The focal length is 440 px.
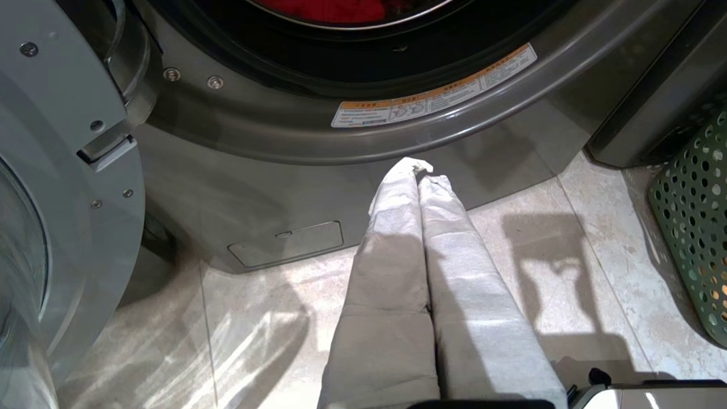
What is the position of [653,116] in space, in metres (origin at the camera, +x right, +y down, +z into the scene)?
(0.466, -0.141, 0.704)

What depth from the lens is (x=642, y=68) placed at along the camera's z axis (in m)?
0.562

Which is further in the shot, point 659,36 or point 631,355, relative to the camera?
point 631,355

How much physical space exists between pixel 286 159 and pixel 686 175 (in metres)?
0.656

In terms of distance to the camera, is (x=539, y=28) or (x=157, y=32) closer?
(x=157, y=32)

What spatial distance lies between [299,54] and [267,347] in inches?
19.04

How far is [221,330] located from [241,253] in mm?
138

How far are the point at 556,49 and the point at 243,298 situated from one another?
1.964 ft

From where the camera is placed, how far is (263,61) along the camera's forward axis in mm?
411

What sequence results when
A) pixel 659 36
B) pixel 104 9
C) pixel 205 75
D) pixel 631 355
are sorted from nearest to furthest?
pixel 104 9 < pixel 205 75 < pixel 659 36 < pixel 631 355

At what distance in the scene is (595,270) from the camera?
2.539 ft

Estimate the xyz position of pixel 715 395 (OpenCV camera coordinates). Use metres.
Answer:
(0.355, 0.193, 0.438)

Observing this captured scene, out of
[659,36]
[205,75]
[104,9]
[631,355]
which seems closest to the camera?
[104,9]

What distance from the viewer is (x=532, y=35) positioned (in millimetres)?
487

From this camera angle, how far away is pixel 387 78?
0.493 m

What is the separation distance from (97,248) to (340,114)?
274 millimetres

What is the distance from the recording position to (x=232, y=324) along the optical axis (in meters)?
0.745

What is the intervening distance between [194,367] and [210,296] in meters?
0.113

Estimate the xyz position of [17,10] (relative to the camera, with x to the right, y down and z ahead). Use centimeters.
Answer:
(-16.9, -9.5, 22.3)

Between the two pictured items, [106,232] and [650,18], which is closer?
[106,232]

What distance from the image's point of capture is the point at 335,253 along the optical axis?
795 mm

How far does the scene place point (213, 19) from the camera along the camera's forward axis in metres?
0.363

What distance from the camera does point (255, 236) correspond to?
670 millimetres
